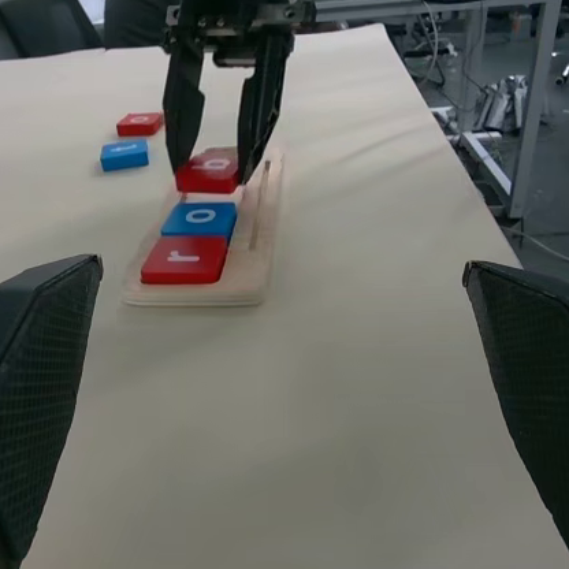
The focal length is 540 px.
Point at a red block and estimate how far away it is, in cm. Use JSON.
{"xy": [181, 260], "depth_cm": 25.0}
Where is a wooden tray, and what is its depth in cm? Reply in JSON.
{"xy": [241, 287], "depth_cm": 23.0}
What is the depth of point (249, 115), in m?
0.263
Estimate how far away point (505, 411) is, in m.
0.088
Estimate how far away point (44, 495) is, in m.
0.074
